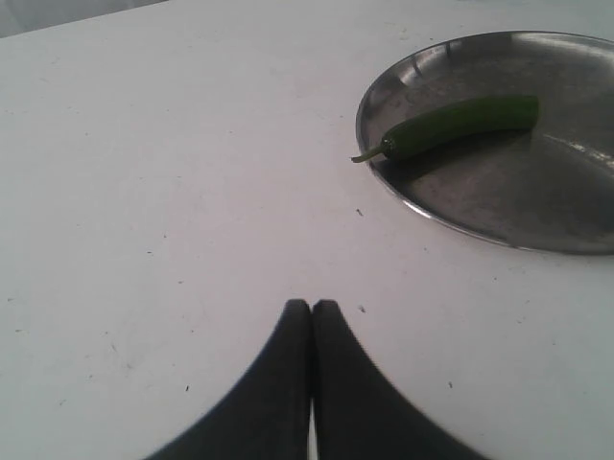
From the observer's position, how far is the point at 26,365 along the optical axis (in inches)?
10.51

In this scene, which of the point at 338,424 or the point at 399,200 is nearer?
the point at 338,424

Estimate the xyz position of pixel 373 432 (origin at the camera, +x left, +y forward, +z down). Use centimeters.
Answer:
(-0.9, 6.5, 3.0)

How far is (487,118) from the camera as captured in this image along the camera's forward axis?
337mm

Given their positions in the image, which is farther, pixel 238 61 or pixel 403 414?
pixel 238 61

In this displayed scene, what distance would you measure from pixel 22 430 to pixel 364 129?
0.290 m

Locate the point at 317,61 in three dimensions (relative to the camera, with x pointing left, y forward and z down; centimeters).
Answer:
(-1.2, 48.1, -15.0)

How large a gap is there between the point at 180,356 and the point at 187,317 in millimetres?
25

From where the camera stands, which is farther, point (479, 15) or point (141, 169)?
point (479, 15)

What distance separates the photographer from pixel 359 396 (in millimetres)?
75

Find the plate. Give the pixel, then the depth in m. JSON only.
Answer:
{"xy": [537, 205], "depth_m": 0.308}

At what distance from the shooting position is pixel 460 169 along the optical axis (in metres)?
0.339

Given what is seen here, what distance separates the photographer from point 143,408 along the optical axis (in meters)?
0.241

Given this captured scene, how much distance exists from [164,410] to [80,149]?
0.266 meters

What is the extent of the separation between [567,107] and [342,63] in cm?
20.6

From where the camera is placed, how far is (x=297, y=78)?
461 mm

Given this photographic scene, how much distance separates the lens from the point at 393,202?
0.323m

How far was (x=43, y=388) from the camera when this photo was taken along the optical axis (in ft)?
0.839
